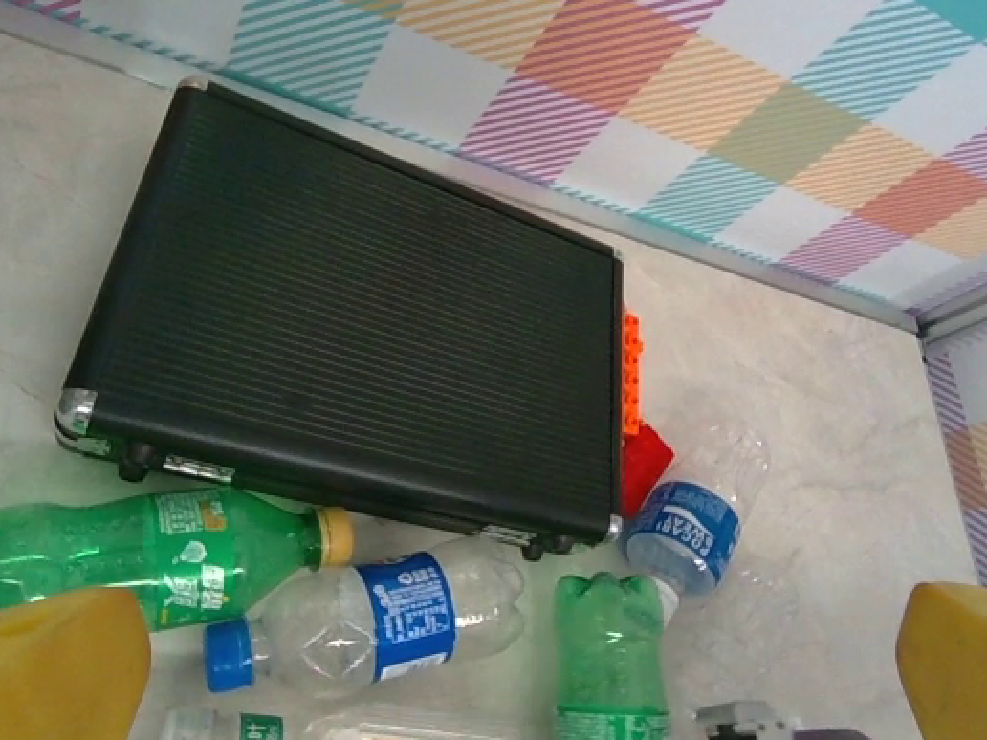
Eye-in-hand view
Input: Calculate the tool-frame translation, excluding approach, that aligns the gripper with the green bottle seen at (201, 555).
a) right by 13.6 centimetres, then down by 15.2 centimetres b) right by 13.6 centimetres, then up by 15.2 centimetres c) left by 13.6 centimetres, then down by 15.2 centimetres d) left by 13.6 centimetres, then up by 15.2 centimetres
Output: c) left by 13.6 centimetres, then down by 15.2 centimetres
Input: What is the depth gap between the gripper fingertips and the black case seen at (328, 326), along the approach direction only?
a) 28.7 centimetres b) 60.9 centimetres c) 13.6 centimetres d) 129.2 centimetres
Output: a) 28.7 centimetres
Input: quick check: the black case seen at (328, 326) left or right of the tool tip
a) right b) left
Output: b) left
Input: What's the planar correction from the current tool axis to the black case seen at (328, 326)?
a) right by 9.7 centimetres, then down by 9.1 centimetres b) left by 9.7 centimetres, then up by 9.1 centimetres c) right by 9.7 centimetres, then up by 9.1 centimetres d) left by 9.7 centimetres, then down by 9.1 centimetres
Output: d) left by 9.7 centimetres, then down by 9.1 centimetres
